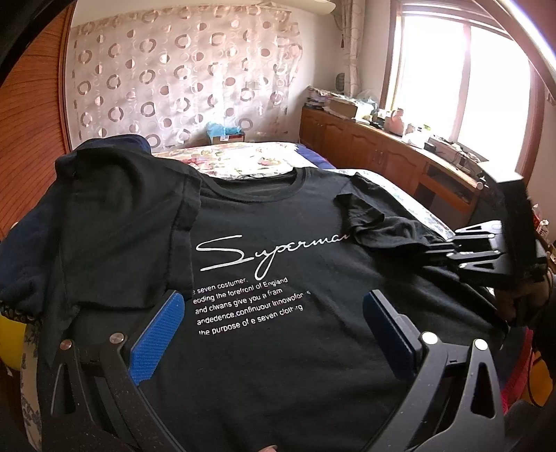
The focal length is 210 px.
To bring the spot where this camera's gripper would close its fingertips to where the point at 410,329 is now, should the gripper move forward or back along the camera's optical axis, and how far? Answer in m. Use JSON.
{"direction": "back", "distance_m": 0.061}

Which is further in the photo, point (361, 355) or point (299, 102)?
point (299, 102)

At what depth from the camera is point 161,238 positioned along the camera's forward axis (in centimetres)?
20.2

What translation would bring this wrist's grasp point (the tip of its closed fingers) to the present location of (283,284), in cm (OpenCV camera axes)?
(1.1, 1.3, 6.9)

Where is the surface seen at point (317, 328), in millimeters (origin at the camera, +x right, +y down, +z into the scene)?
(38, 79, 167)

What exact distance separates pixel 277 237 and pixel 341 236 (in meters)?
0.085

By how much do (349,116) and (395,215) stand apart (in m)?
1.697

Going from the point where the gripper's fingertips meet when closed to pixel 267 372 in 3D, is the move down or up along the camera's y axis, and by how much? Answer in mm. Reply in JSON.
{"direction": "down", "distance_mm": 66}

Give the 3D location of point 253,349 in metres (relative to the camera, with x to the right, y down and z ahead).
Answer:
(-0.014, 0.088, 0.147)

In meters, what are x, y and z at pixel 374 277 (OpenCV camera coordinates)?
(0.113, 0.047, 0.216)

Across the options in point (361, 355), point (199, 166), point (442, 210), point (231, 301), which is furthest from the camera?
point (442, 210)

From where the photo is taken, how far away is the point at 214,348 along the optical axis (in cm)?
14.3

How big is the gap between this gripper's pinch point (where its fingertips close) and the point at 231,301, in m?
0.065

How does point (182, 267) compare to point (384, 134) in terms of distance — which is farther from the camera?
point (384, 134)

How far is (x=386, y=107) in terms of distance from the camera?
1.561 meters

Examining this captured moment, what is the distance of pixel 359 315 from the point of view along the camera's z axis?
0.178 meters

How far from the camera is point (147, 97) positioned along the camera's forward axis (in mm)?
1352

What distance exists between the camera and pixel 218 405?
108mm

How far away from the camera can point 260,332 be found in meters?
0.159

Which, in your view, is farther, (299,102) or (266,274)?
(299,102)

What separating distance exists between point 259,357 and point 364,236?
0.653ft

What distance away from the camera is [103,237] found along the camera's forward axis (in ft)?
0.502

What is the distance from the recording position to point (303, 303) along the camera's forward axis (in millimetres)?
186

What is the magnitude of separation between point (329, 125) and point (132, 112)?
5.969ft

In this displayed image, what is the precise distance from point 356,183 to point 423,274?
0.774ft

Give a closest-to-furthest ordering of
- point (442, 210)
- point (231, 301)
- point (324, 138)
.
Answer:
point (231, 301) < point (442, 210) < point (324, 138)

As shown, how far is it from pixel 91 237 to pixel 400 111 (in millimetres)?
2041
